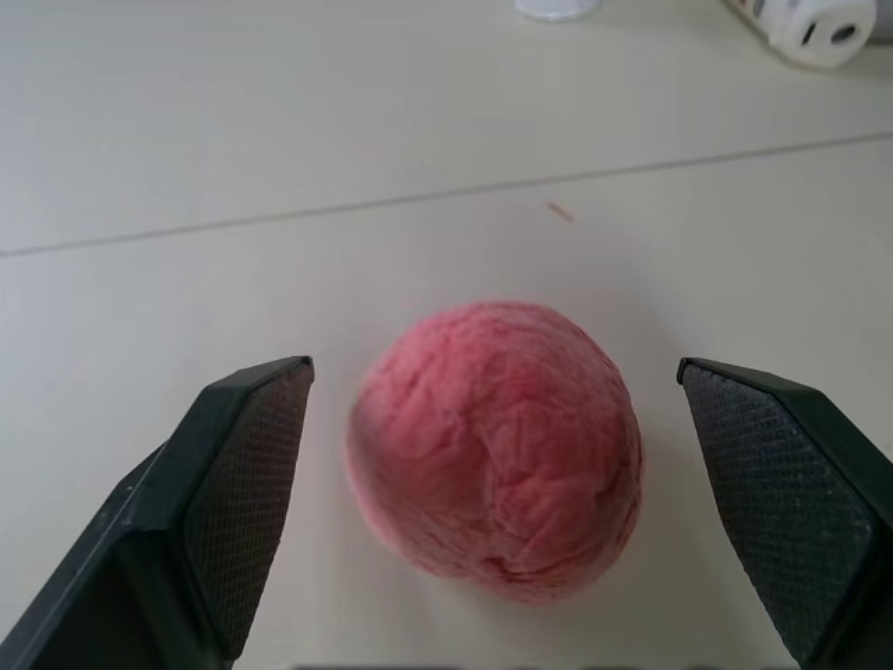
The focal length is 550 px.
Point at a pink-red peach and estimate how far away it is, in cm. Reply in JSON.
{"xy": [496, 447], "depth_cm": 8.3}
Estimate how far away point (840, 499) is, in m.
0.061
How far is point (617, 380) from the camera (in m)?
0.101
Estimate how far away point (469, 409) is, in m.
0.085
